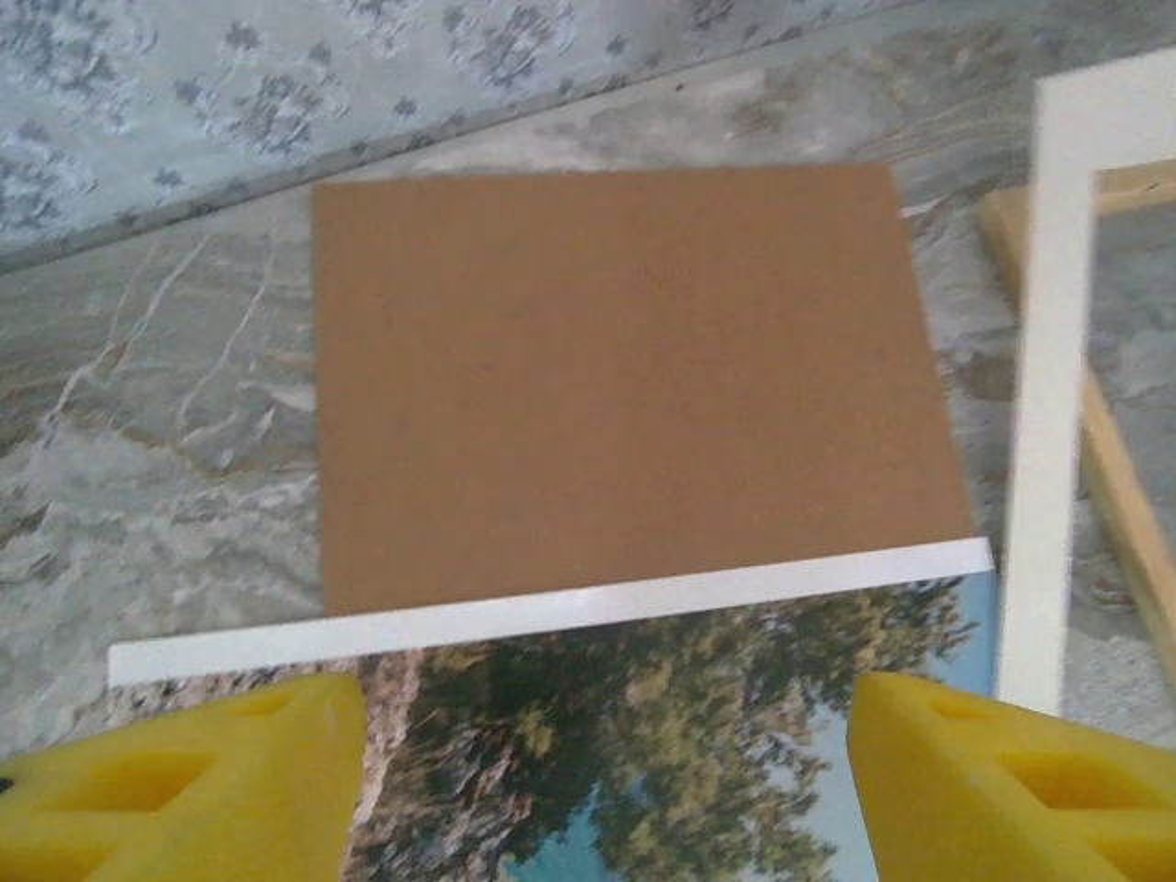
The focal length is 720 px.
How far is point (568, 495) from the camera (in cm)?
33.1
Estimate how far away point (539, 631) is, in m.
0.315
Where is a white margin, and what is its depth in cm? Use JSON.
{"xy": [557, 610], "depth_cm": 31.8}
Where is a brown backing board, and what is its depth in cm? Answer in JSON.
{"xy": [631, 375], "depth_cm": 34.9}
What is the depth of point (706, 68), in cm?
39.8
